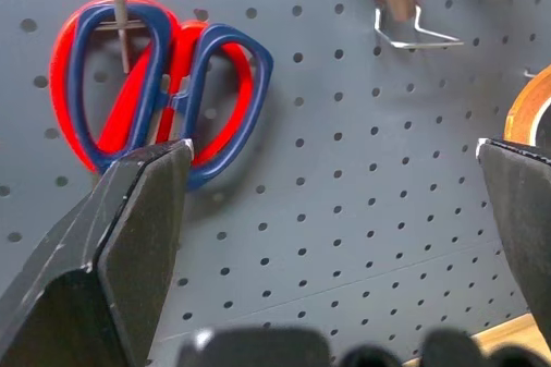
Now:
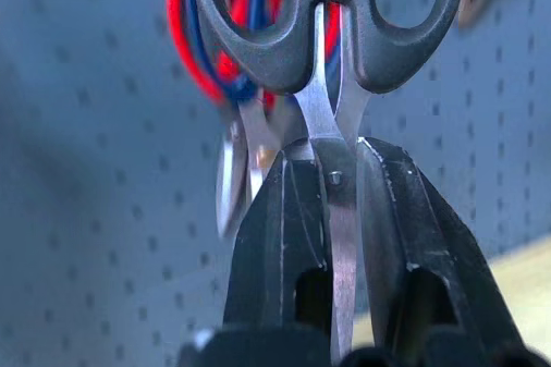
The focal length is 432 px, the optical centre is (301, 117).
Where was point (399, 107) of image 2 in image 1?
[306, 200]
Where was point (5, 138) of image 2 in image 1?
out of view
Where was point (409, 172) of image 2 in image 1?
on the gripper
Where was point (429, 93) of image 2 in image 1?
[338, 190]
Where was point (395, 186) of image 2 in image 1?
on the gripper
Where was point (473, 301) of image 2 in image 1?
on the gripper
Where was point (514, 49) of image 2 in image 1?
[424, 158]
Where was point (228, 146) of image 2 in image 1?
hidden
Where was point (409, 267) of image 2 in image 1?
on the gripper
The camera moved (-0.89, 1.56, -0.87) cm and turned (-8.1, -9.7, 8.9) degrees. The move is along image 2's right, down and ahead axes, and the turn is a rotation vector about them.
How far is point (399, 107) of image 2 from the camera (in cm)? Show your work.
In image 1: (306, 200)
Lens distortion: small
Corrected for the turn = (306, 200) rotated by (8.1, 9.7, -8.9) degrees = (387, 132)
Parallax in y = 132 - 107 = 25 px
Pixels from centre = 132 - 117 = 15 px
Depth = (focal length * move down - pixels from centre * move ahead) / parallax = (432 * 1.56 - 15 * (-0.87)) / 25 = (673.92 - (-13.05)) / 25 = 686.97 / 25 = 27.5 cm
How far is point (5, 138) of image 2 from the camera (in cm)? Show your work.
In image 1: out of view, so can't triangulate
Depth ~ 21.5 cm
